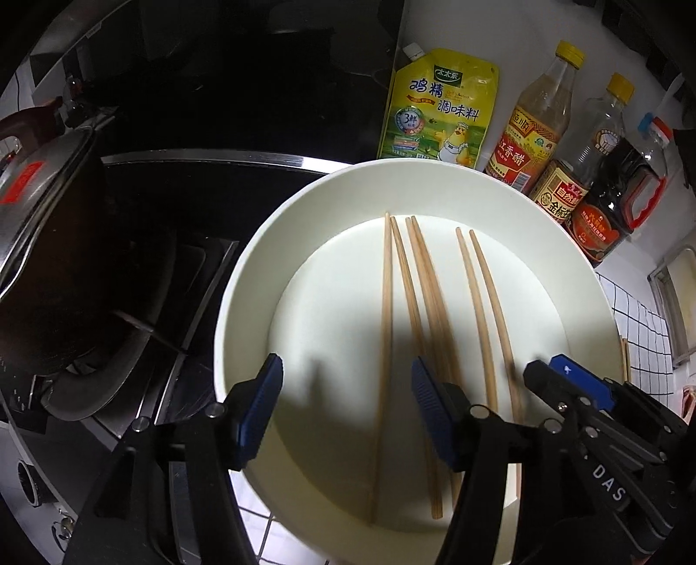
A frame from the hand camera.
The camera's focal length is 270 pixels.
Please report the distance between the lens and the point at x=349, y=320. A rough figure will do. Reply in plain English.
The range from the camera to the point at x=349, y=320 is 18 cm.
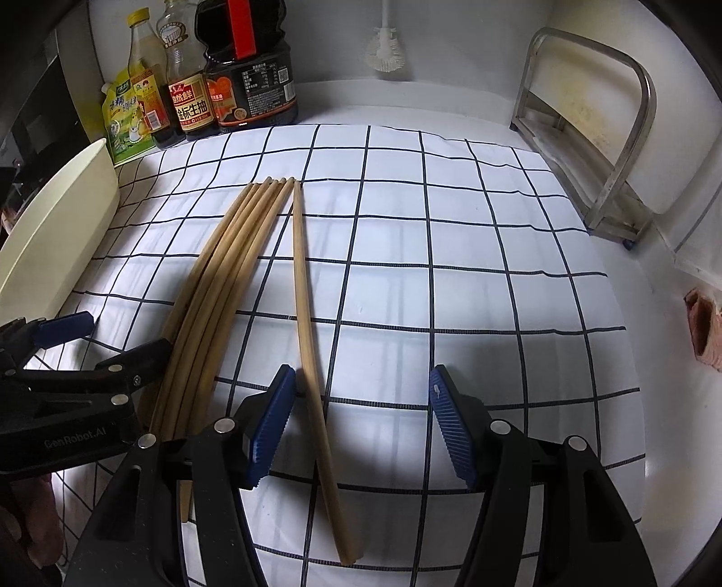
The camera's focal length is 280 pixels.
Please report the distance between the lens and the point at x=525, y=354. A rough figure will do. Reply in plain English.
The range from the camera to the point at x=525, y=354 is 12 cm.
